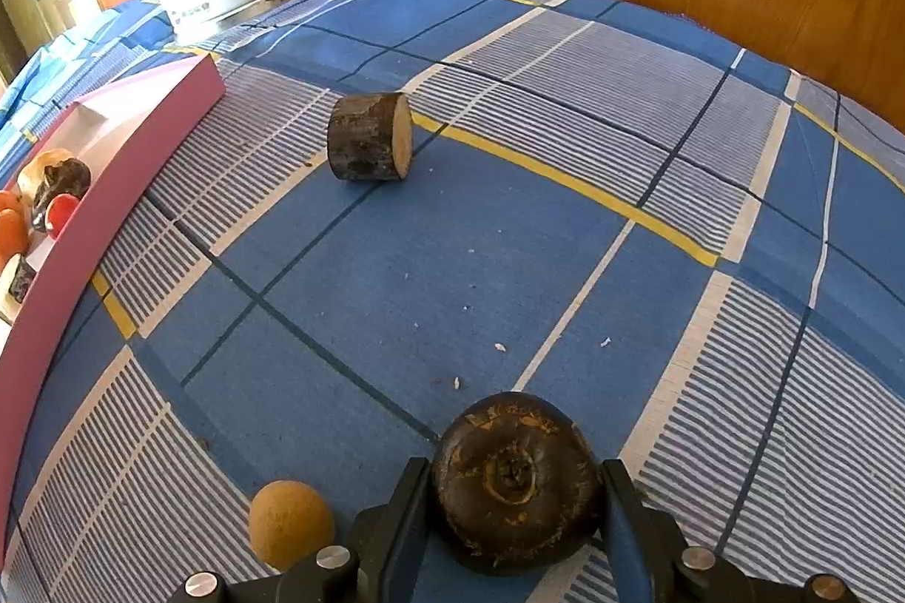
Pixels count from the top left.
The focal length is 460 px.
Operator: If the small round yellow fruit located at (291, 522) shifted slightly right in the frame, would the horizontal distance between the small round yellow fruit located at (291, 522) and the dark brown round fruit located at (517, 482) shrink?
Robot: yes
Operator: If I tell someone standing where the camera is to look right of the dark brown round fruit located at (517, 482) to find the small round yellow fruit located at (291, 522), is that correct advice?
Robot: no
